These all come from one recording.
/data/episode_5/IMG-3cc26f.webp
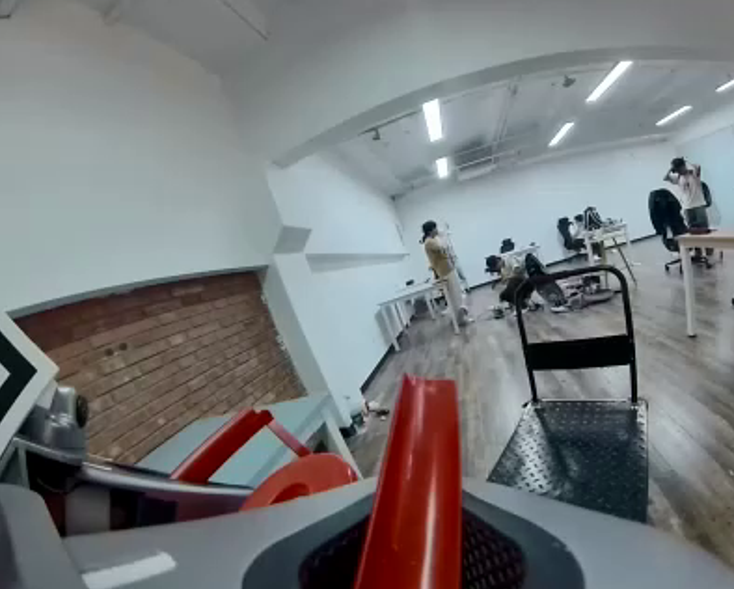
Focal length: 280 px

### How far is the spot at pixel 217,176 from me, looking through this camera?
roughly 1.70 m

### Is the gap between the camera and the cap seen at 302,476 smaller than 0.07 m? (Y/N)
N

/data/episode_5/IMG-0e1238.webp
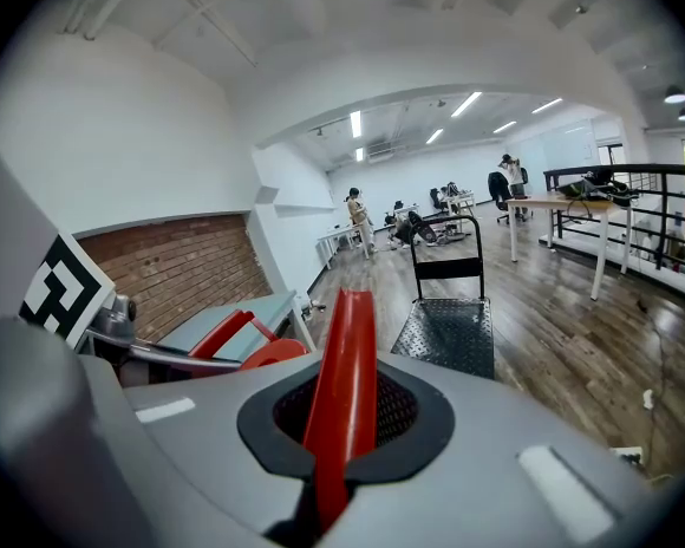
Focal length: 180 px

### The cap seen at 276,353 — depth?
roughly 0.11 m

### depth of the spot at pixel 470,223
roughly 3.42 m

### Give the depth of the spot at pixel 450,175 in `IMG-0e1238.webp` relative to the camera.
roughly 5.35 m

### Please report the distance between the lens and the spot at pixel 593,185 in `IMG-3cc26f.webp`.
roughly 5.06 m

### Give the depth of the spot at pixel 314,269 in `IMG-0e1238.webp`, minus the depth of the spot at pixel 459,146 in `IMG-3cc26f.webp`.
-2.22 m

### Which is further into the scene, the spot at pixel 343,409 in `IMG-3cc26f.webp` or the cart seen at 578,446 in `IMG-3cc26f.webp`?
the spot at pixel 343,409 in `IMG-3cc26f.webp`

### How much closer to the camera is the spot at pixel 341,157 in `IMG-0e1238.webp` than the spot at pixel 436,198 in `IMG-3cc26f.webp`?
0.94 m

